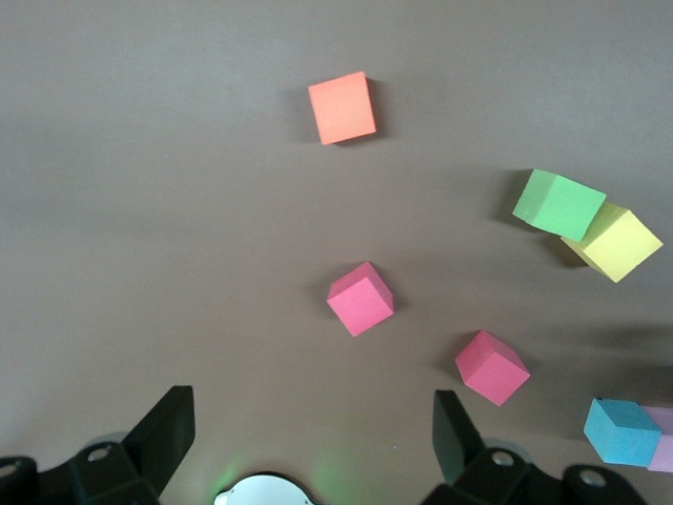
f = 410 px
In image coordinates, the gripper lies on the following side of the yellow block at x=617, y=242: left.
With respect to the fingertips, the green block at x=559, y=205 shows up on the right side of the frame.
